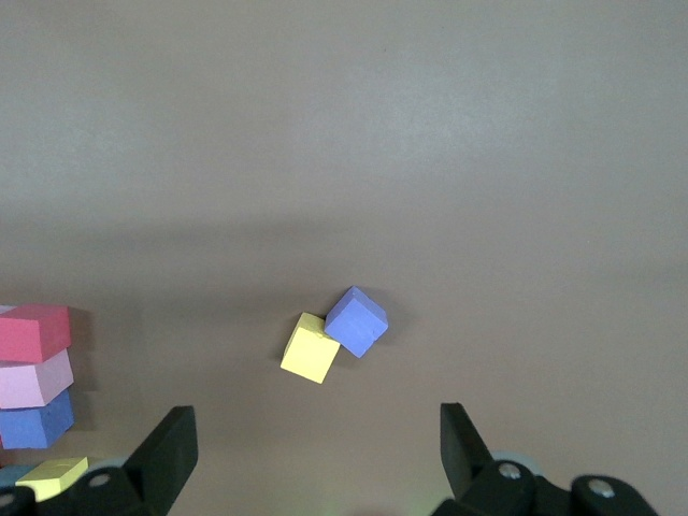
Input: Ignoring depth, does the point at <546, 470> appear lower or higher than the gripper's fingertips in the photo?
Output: In the photo, the point at <546, 470> appears lower than the gripper's fingertips.
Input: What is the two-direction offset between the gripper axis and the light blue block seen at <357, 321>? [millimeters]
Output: The gripper should go 28 millimeters right and 60 millimeters down.
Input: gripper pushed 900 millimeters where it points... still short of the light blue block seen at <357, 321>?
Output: Nope
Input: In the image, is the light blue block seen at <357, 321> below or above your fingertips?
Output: The light blue block seen at <357, 321> appears above the fingertips in the image.
